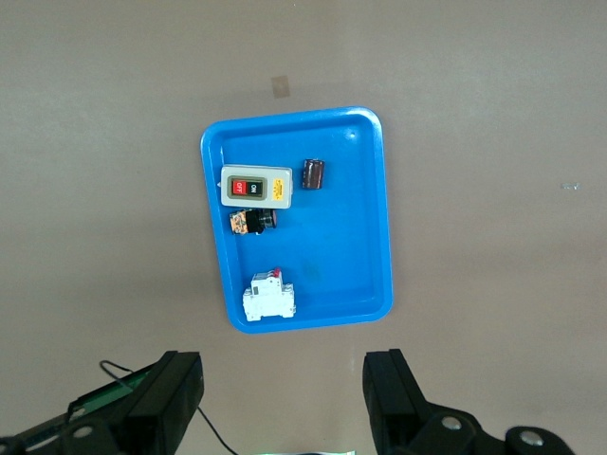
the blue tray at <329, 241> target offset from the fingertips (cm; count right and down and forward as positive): (4.6, -0.9, 42.7)
